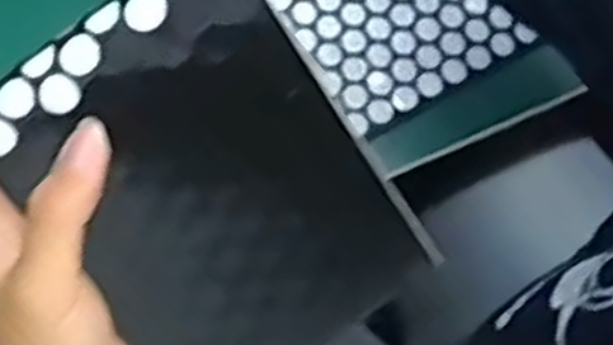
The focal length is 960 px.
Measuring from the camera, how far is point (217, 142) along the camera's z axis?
29.5 cm

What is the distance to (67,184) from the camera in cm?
27.7

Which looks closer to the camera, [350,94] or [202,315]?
[202,315]

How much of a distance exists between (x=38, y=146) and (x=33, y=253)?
0.033 m

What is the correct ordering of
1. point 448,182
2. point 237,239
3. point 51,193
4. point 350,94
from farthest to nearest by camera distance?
point 448,182 > point 350,94 > point 237,239 > point 51,193

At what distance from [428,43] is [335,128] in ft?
0.584

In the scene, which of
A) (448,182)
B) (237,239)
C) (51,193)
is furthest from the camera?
(448,182)

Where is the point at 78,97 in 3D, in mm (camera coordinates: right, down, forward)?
(-68, -23, 281)

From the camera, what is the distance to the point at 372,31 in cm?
46.9

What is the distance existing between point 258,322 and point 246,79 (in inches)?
3.22

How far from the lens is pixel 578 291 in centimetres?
30.2

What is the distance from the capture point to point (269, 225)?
308 mm

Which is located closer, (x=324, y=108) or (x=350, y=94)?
(x=324, y=108)

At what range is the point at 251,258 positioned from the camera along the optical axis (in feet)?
1.019

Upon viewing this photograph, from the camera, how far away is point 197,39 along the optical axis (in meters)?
0.281

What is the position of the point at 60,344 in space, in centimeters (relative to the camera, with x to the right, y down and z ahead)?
(-7.4, 5.2, 28.4)

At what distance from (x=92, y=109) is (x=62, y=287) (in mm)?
54

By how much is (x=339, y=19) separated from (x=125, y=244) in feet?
0.683

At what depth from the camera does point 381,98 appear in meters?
0.462

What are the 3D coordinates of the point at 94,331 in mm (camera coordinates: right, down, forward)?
(-66, 50, 293)

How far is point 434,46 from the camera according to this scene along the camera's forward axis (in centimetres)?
47.0

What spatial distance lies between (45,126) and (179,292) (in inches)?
2.72

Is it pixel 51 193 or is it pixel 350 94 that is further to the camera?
pixel 350 94
